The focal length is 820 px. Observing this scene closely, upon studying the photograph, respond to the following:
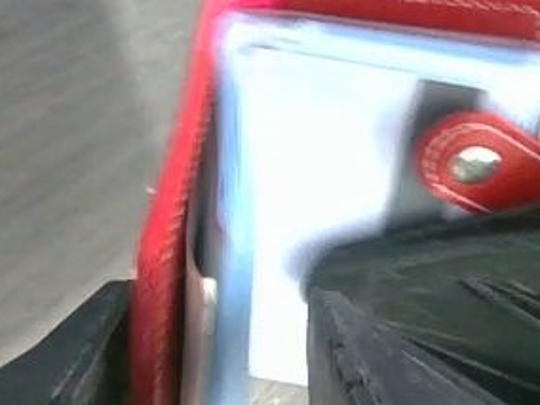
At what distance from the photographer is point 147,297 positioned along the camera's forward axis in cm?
13.1

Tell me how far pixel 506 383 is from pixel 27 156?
133 mm

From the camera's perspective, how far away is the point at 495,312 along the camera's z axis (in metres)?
0.178

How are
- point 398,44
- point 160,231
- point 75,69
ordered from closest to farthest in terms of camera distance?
point 160,231 → point 398,44 → point 75,69

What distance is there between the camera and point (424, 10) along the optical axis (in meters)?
0.169

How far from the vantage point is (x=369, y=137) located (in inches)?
6.71

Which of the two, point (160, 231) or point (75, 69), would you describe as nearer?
point (160, 231)

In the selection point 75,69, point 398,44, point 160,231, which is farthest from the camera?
point 75,69

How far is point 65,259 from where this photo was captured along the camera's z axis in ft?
0.760

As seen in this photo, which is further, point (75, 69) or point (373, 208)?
point (75, 69)

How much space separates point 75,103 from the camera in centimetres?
23.1

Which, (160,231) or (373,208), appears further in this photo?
(373,208)

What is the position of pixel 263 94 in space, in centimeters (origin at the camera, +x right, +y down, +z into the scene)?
(-0.2, -2.2, 16.6)

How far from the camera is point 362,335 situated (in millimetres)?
114

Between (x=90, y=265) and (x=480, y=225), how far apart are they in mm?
117

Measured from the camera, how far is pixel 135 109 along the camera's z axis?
0.251m

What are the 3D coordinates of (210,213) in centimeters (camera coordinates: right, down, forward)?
(-1.1, 0.2, 14.6)

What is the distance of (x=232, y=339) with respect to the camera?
145 millimetres

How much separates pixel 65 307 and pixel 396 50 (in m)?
0.124

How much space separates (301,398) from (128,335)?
0.730 ft

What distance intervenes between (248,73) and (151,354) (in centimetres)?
6.1

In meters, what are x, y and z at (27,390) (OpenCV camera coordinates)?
(-0.027, 0.021, 0.092)
